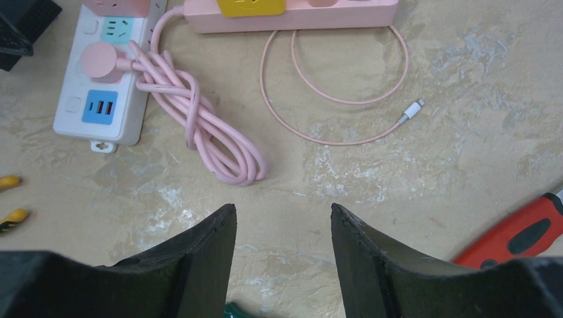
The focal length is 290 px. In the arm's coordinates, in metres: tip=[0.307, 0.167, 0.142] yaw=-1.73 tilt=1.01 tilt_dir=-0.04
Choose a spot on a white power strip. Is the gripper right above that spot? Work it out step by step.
White power strip: at (100, 108)
Where the gripper would land: (308, 214)
Error right in the picture: about -0.203 m
Error up in the picture: about 0.103 m
Picture right, in the arm's axes = (cos(yaw), sin(yaw)) = (cos(-1.73), sin(-1.73)) = (-0.159, -0.987)
Picture up, in the arm's axes = (-sin(yaw), cos(yaw)) = (0.987, -0.159)
Move = error right * picture right + error up * picture up = -0.203 * (-0.159, -0.987) + 0.103 * (0.987, -0.159) = (0.134, 0.184) m
Goal = tip + move = (0.307, 0.167) + (0.134, 0.184) = (0.441, 0.351) m
Length of the move = sqrt(0.134^2 + 0.184^2) = 0.228 m
Lined up (within 0.02 m)? 0.228 >= 0.02, so no
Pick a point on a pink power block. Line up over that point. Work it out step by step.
Pink power block: at (309, 13)
Where the gripper would land: (308, 214)
Error right in the picture: about 0.008 m
Error up in the picture: about 0.178 m
Picture right, in the arm's axes = (cos(yaw), sin(yaw)) = (cos(-1.73), sin(-1.73)) = (-0.159, -0.987)
Picture up, in the arm's axes = (-sin(yaw), cos(yaw)) = (0.987, -0.159)
Move = error right * picture right + error up * picture up = 0.008 * (-0.159, -0.987) + 0.178 * (0.987, -0.159) = (0.174, -0.036) m
Goal = tip + move = (0.307, 0.167) + (0.174, -0.036) = (0.481, 0.131) m
Length of the move = sqrt(0.174^2 + (-0.036)^2) = 0.178 m
Lined up before the move (within 0.02 m)? 0.178 >= 0.02, so no
